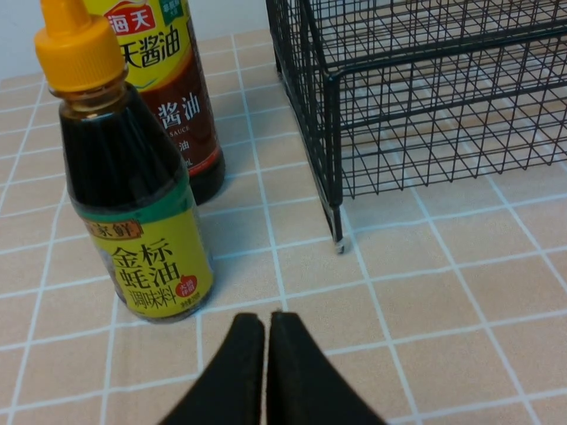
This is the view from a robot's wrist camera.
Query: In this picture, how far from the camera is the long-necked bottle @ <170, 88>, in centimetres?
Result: 30.0cm
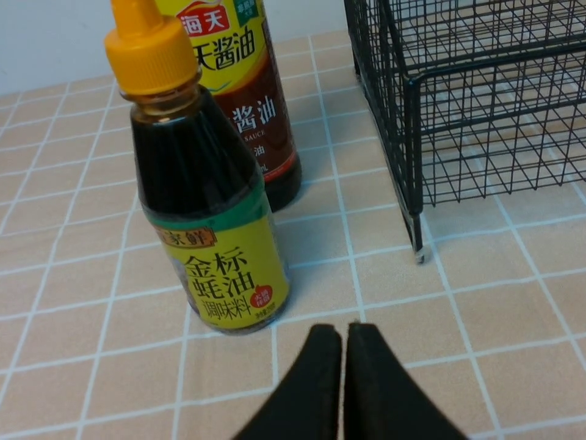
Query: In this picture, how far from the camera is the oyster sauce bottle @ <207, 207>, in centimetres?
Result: 23.8cm
